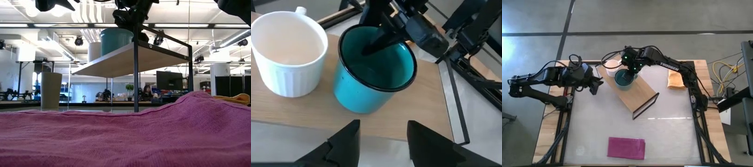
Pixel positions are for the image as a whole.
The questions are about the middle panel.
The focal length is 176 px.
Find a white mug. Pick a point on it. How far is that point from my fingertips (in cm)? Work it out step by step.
Where the fingertips would meet: pixel (385, 127), depth ≈ 11.0 cm
White mug: pixel (290, 52), depth ≈ 25.3 cm
Ahead = object depth − fingertip depth = 25.3 − 11.0 = 14.3 cm
Right of the fingertips ≈ -12.3 cm
Down from the fingertips ≈ -8.4 cm
Distance = √(ahead² + right² + down²) = √(14.3² + (-12.3)² + (-8.4)²) = 20.6 cm
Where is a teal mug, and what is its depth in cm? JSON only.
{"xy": [375, 71], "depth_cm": 30.4}
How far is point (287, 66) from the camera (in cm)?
18.6
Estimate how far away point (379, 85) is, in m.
0.297
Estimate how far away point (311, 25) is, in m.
0.229
